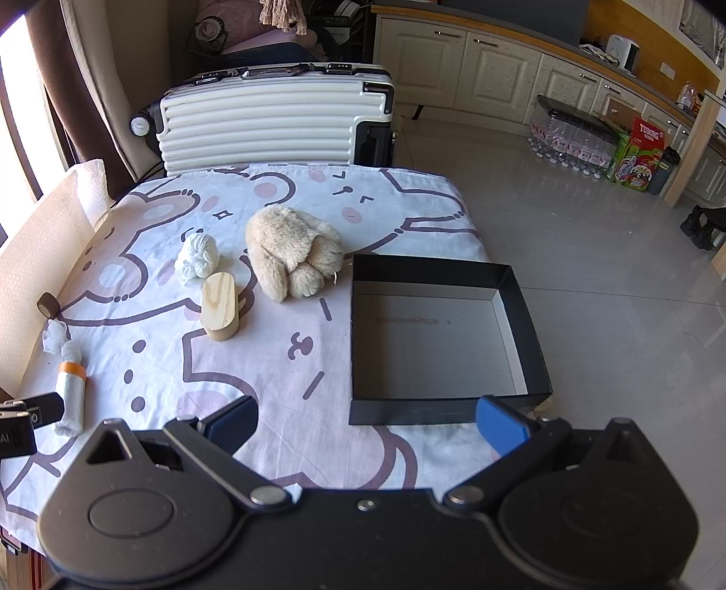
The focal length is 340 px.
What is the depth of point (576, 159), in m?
1.16
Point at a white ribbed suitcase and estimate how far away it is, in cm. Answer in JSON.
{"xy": [329, 113], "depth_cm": 55.1}
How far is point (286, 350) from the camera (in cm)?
38.2
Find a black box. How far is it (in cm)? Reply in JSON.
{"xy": [442, 332], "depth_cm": 41.1}
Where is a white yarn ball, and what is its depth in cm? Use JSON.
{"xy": [198, 259], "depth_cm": 41.5}
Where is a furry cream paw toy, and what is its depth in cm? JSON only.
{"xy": [296, 250], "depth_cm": 39.8}
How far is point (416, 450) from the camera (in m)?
0.32
